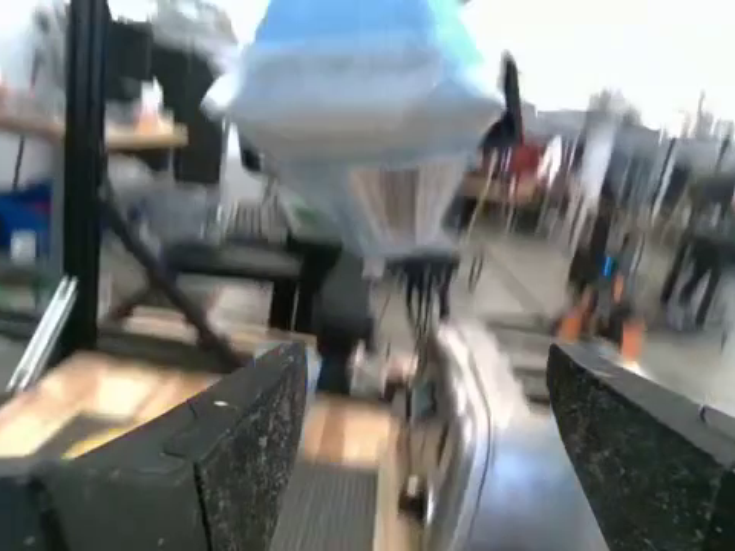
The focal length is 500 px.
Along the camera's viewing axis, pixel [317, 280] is 1.09 metres out.
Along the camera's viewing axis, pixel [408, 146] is 0.11 metres out.
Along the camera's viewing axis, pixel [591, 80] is 3.81 metres out.
